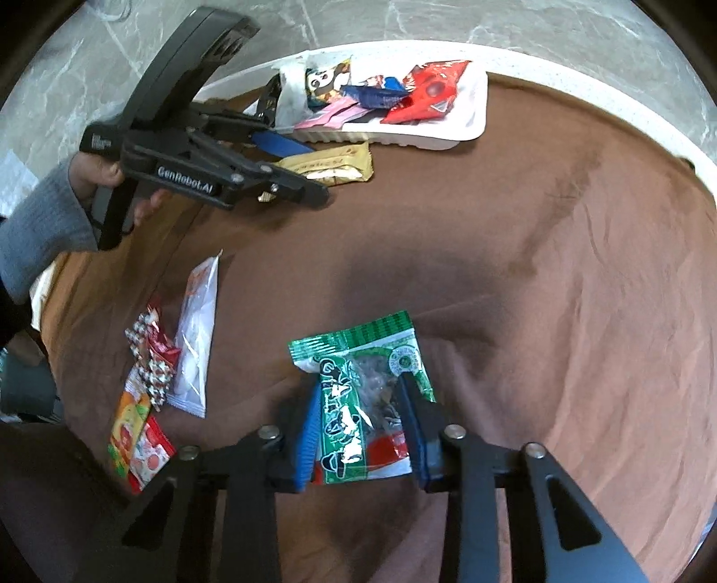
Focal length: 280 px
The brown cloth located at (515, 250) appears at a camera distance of 14 cm.
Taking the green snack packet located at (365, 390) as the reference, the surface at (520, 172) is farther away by 5 cm.
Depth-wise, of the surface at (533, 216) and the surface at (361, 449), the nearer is the surface at (361, 449).
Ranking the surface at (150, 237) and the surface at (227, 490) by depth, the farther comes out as the surface at (150, 237).
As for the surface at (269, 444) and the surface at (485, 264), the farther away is the surface at (485, 264).
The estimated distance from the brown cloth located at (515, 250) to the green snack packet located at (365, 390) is 12 cm.
